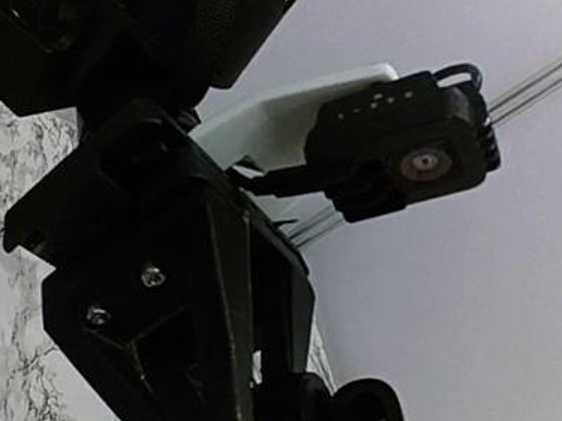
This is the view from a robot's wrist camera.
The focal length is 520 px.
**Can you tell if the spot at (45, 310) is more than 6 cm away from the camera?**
yes

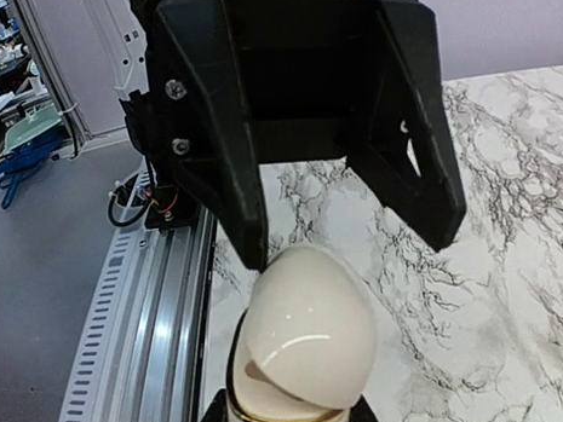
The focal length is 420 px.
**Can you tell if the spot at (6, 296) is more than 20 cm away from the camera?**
yes

